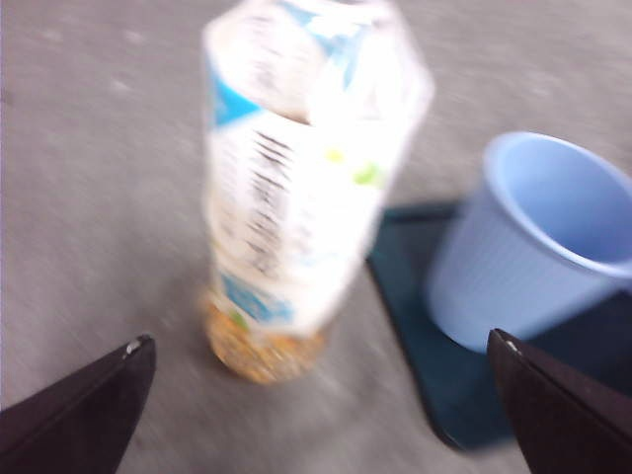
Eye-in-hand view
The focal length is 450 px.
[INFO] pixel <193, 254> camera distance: 10.6in
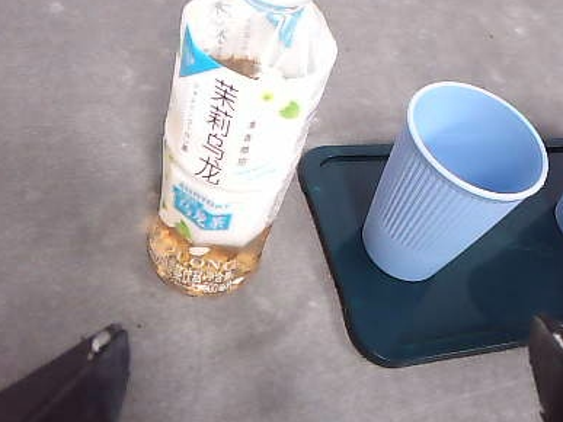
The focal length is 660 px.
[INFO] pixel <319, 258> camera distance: 16.1in
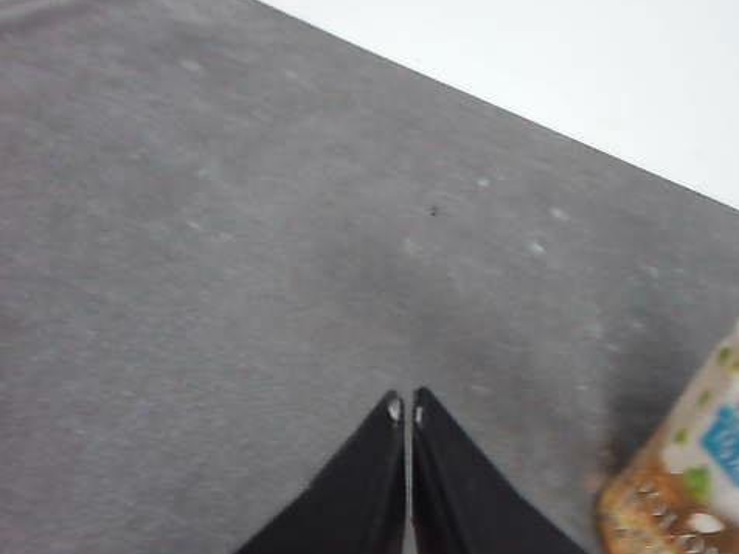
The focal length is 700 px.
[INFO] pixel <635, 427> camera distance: 13.8in
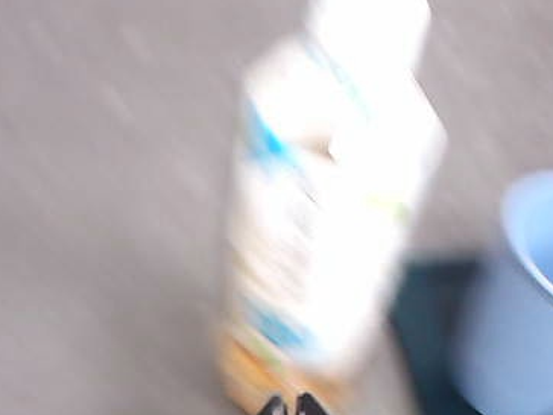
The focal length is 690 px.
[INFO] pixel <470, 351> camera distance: 13.0in
